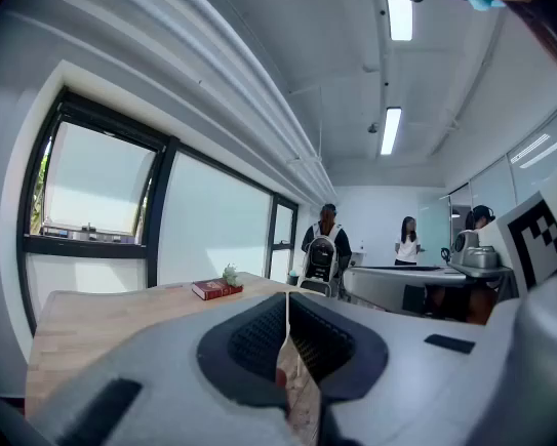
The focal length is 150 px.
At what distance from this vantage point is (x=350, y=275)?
122mm

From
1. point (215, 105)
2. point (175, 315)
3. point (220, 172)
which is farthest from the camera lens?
point (220, 172)

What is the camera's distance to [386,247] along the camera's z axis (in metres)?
3.051

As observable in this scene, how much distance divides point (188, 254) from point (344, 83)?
9.344ft

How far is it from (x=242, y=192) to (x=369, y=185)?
3.168m

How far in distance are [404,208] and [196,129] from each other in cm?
408.4

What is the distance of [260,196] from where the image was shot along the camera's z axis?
2.196m

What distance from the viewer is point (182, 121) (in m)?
0.810

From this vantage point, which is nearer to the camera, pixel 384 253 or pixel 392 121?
pixel 392 121

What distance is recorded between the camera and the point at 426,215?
2.711 metres

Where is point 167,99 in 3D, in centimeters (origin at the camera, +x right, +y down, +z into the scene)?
(-70.0, -75.6, 68.6)

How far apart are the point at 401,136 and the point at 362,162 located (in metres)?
1.240

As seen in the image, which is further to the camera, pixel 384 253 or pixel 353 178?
pixel 353 178

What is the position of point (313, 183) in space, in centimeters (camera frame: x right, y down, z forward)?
(57.0, -65.7, 244.3)

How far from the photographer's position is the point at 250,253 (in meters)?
2.099

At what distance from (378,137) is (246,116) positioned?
2.956 meters

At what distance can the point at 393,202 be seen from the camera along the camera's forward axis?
3.112 metres

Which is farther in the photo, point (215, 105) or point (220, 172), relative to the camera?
point (220, 172)

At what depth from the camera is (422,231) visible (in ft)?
8.927

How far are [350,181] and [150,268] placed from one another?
412.6 centimetres

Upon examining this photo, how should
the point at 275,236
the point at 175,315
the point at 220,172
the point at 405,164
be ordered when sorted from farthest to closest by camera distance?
the point at 405,164 > the point at 275,236 > the point at 220,172 > the point at 175,315

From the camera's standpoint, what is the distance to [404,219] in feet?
6.909

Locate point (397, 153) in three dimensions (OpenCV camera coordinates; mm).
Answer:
(2893, -1688, 2980)
